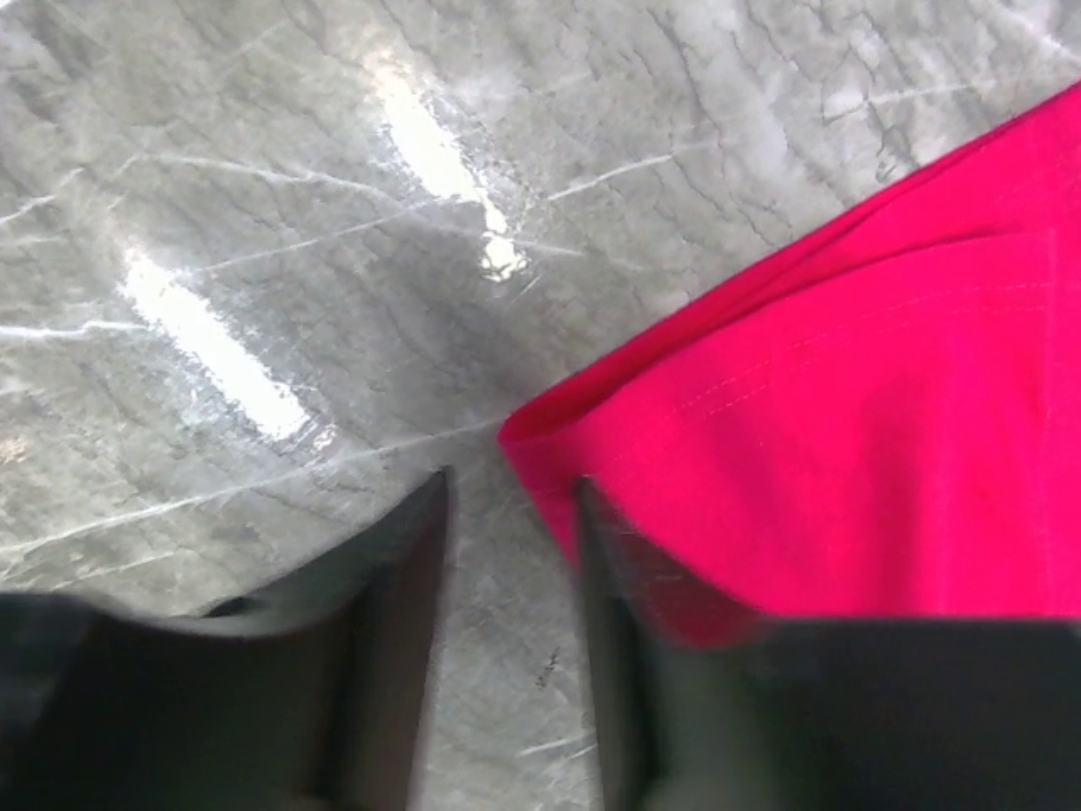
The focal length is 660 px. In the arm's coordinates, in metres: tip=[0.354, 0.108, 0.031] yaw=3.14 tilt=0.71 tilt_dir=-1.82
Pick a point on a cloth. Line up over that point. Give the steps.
Cloth: pixel (841, 435)
Where the gripper would land: (499, 464)
Gap right in the image ≈ 0.094 m
Gap up in the image ≈ 0.005 m
Image right, in the arm's axes = (cos(yaw), sin(yaw)) = (cos(3.14), sin(3.14)) = (-1.000, 0.002)
Image up, in the arm's axes = (-sin(yaw), cos(yaw)) = (-0.002, -1.000)
Move = gap right · image right + gap up · image up = 0.094 · (-1.000, 0.002) + 0.005 · (-0.002, -1.000) = (-0.094, -0.005) m
New position = tip + move = (0.354, 0.108) + (-0.094, -0.005) = (0.260, 0.103) m
Distance to move = √((-0.094)² + (-0.005)²) = 0.094 m
Lined up to begin with (within 0.02 m)? 0.094 ≥ 0.02, so no
